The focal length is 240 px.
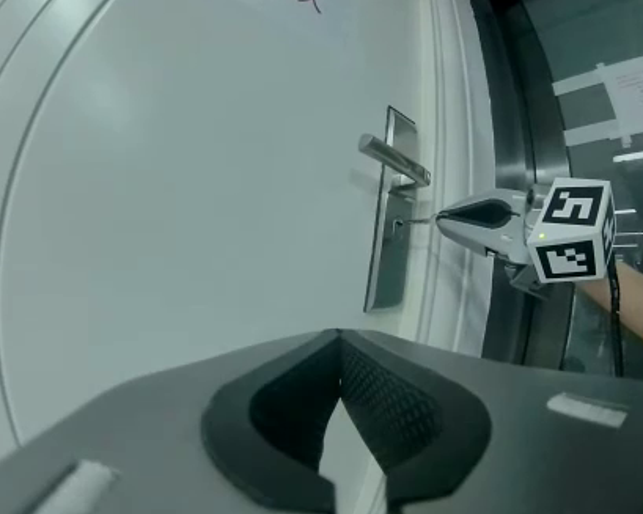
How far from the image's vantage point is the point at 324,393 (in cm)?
10.1

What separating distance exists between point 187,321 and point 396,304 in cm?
28.4

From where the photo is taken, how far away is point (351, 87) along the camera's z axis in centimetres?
29.4

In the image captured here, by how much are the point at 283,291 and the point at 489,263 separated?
1.606 ft

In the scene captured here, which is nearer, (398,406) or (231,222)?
(398,406)

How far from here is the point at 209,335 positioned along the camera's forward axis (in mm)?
245

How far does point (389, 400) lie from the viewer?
7.9 centimetres

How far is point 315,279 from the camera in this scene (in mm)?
298

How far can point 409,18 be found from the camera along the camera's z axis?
348 mm

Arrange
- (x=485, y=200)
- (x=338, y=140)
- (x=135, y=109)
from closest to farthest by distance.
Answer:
(x=135, y=109)
(x=485, y=200)
(x=338, y=140)

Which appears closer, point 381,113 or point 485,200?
point 485,200

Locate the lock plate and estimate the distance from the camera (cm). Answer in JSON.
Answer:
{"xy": [385, 266], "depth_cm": 34.1}

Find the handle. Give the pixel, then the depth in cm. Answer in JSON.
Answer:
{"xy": [395, 157], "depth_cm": 26.3}

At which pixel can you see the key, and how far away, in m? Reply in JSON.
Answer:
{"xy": [425, 220], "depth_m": 0.352}

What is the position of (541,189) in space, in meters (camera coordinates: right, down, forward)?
(0.230, -0.062, 0.182)

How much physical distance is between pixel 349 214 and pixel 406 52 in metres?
0.373

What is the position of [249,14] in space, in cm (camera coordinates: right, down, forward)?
(-10.4, -30.8, 20.7)

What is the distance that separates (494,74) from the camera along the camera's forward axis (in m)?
0.480

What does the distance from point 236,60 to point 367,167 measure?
224mm

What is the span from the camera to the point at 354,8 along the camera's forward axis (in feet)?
0.912
